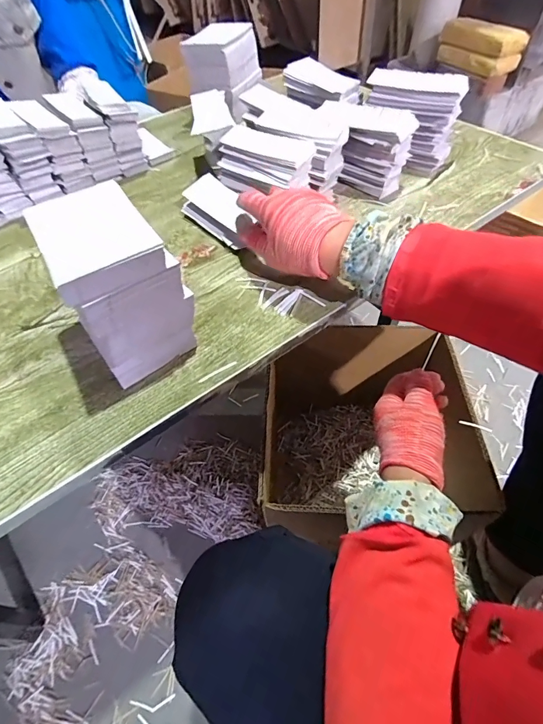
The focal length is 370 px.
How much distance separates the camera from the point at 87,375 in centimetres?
35.3

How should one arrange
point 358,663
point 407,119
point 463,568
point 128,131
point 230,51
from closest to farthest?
point 358,663
point 407,119
point 128,131
point 230,51
point 463,568

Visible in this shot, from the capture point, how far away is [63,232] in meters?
0.29

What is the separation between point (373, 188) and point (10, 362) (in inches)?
18.92

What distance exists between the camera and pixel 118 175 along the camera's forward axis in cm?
56.6

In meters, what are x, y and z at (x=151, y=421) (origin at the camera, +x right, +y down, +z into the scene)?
(-0.105, 0.052, 0.325)

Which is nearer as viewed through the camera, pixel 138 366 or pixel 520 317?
pixel 520 317

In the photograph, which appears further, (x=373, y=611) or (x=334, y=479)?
(x=334, y=479)

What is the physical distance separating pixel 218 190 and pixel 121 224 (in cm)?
21.4

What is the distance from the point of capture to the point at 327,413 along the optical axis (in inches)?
31.41

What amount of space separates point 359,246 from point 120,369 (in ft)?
0.77

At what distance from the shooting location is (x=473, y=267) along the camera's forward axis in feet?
0.97

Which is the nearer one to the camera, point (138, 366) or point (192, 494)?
point (138, 366)

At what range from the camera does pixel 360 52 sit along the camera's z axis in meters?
1.82

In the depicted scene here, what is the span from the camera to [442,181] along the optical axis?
51.8cm

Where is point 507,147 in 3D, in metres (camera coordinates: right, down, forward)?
(0.357, -0.325, 0.564)

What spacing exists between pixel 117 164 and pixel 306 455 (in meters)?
0.59

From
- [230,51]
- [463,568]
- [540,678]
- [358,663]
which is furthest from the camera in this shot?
[463,568]

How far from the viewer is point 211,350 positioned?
36.8cm

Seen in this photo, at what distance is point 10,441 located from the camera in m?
0.32

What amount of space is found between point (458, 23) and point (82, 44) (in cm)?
128.8

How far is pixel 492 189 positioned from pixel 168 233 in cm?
43.9

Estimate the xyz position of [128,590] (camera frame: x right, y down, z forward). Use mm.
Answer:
(-259, 412, 674)
